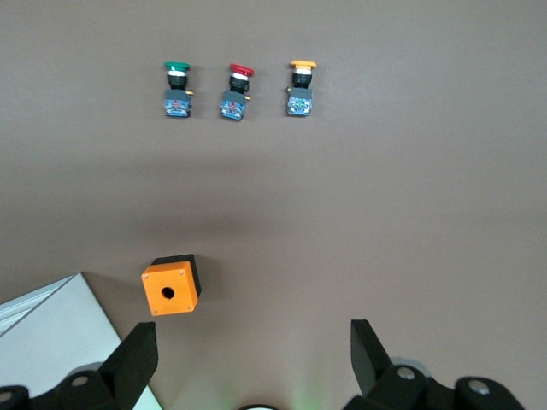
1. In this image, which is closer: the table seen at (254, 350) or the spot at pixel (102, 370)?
the spot at pixel (102, 370)
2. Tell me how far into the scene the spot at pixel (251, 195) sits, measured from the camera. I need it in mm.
561 mm
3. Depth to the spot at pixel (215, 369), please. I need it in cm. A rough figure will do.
65 cm
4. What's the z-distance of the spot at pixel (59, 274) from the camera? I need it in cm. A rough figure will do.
60 cm
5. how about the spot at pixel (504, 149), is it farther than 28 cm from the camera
yes
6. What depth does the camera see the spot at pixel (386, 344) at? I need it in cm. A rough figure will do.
64 cm
